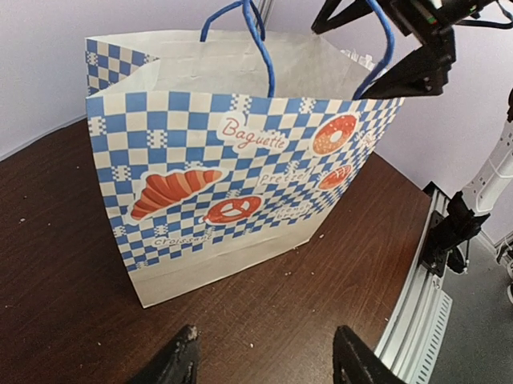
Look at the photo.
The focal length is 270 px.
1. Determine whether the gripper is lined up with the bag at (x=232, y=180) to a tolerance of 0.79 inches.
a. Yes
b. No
b
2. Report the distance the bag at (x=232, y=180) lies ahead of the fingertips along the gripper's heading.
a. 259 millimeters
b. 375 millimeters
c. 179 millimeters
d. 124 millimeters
d
